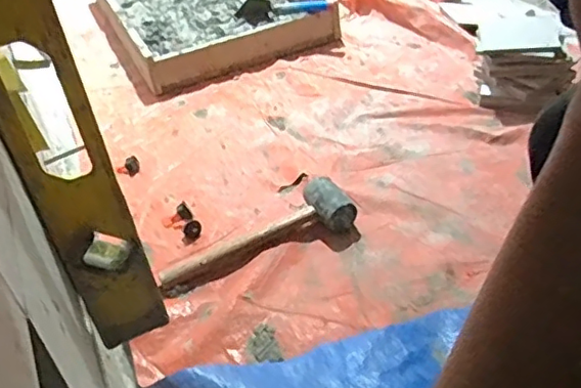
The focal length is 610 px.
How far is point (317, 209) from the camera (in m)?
0.984
